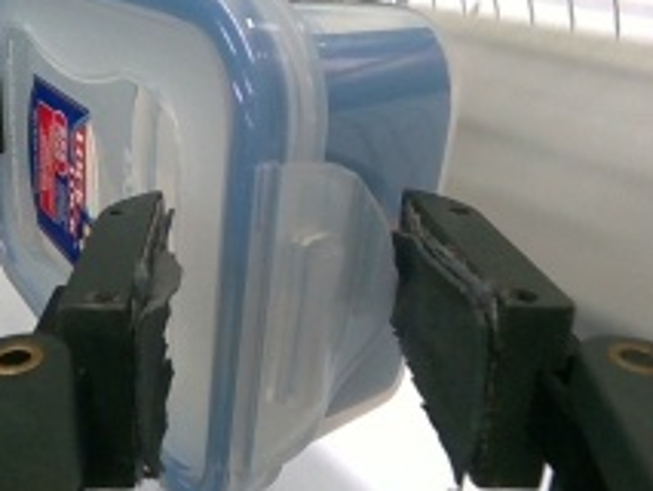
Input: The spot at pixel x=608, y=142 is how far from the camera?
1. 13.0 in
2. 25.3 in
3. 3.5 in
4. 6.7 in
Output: 1.
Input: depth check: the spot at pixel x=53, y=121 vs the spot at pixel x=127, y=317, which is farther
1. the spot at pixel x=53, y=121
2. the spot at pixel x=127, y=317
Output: 1.
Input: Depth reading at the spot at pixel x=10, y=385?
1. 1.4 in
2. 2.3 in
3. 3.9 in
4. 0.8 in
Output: 2.
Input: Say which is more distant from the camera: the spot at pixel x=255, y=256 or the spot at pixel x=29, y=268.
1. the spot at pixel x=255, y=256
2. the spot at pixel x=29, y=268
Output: 2.
